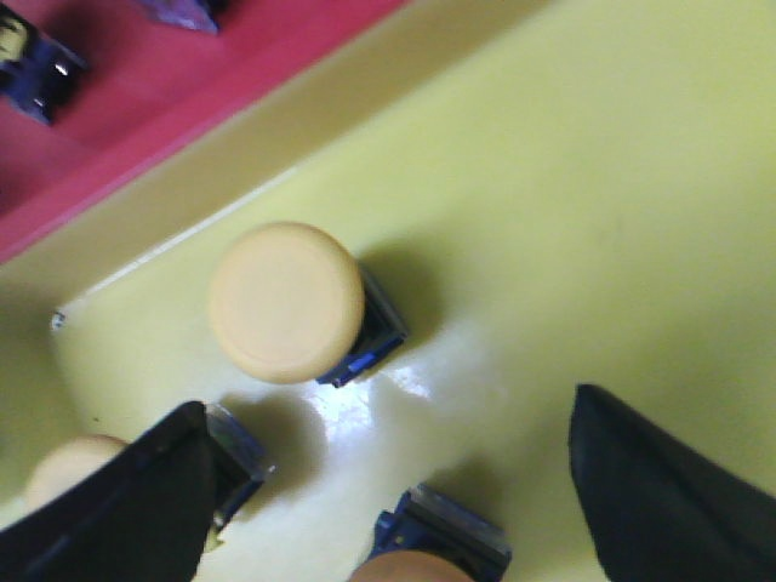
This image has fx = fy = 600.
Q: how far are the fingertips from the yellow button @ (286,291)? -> Around 4.7 cm to the yellow button @ (286,291).
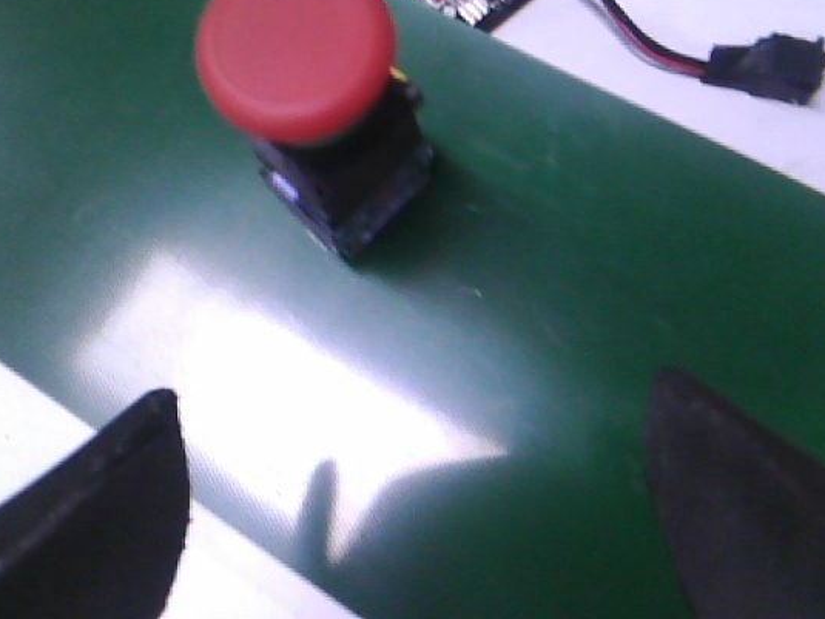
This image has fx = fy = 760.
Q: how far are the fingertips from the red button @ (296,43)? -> Around 6.8 cm to the red button @ (296,43).
